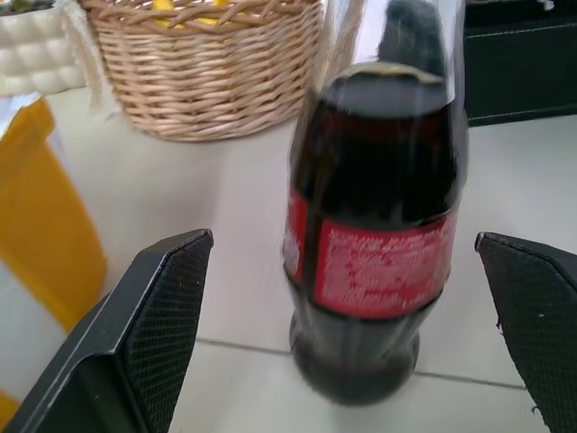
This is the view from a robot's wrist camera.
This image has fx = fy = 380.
| distance camera to the spot at pixel 211,77 | 284 mm. |
| camera depth of the spot at pixel 145,51 | 274 mm. |
| depth offset the spot at pixel 301,352 relative to the spot at pixel 1,277 | 36 mm. |
| the spot at pixel 21,170 vs the spot at pixel 305,254 farther | The spot at pixel 21,170. |
| depth to the spot at pixel 314,380 | 169 mm. |
